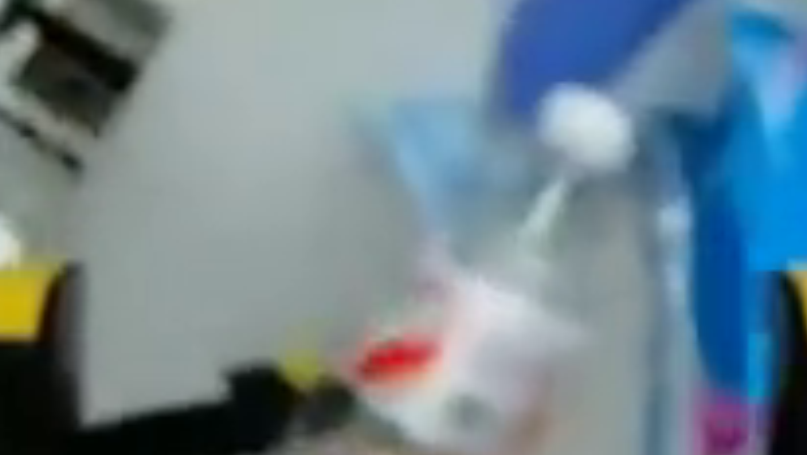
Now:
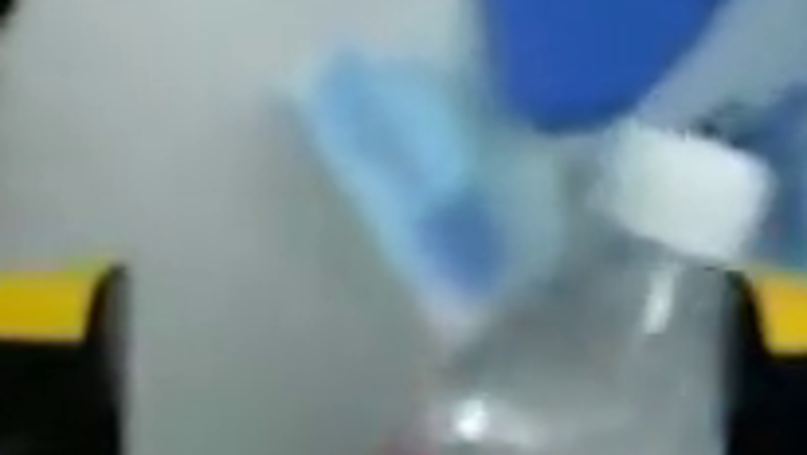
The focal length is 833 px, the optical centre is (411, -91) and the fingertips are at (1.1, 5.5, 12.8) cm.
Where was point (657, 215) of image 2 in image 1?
[559, 121]
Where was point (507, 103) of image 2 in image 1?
[508, 112]
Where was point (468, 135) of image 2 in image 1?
[482, 131]
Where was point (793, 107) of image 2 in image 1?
[657, 107]
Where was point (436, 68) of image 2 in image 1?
[467, 98]
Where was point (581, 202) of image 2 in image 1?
[539, 162]
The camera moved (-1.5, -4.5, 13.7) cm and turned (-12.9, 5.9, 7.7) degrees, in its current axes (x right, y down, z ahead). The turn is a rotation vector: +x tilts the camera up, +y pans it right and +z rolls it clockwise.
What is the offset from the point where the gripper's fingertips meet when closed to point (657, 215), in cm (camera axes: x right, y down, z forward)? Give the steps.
Match in image 1: (559, 121)
Lens distortion: significant, but it mostly cancels in the depth
Without the rotation = (559, 121) rotated by (12.9, -5.9, -7.7) degrees = (482, -87)
Shift in y = -87 - 215 = -302 px
Pixels from centre = -87 - (-91) = 4 px
Depth = (focal length * move down - pixels from centre * move ahead) / shift = (833 * (-4.5) - 4 * 13.7) / (-302) = (-3748.5 - 54.8) / (-302) = -3803.3 / (-302) = 12.6 cm
Right of the camera: about 4.0 cm
Down from the camera: about 5.0 cm
From the fingertips = (right, down, depth) - fingertips = (4.0, 5.0, 12.6) - (1.1, 5.5, 12.8) = (2.9, -0.5, -0.2) cm
Between the fingers? maybe
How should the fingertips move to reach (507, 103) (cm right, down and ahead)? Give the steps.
Match in image 1: (508, 112)
Lens distortion: small
Without the rotation = (508, 112) rotated by (12.9, -5.9, -7.7) degrees = (433, -88)
Shift in y = -88 - 103 = -191 px
Pixels from centre = -88 - (-91) = 3 px
Depth = (focal length * move down - pixels from centre * move ahead) / shift = (833 * (-4.5) - 3 * 13.7) / (-191) = (-3748.5 - 41.1) / (-191) = -3789.6 / (-191) = 19.8 cm
Right of the camera = (x - centre x) * depth / focal length = (507 - 411) * 19.8 / 833 = 2.3 cm
Down from the camera = (y - centre y) * depth / focal length = (103 - (-91)) * 19.8 / 833 = 4.6 cm
From the fingertips = (right, down, depth) - fingertips = (2.3, 4.6, 19.8) - (1.1, 5.5, 12.8) = (1.2, -0.9, 7.0) cm
Between the fingers? no
